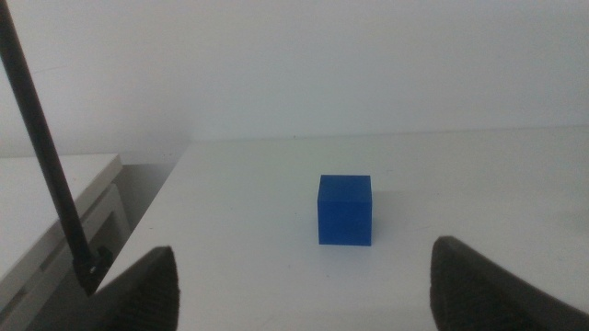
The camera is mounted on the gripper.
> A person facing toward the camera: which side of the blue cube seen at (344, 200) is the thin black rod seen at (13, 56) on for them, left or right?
right
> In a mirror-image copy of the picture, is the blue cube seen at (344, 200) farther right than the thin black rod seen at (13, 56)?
no
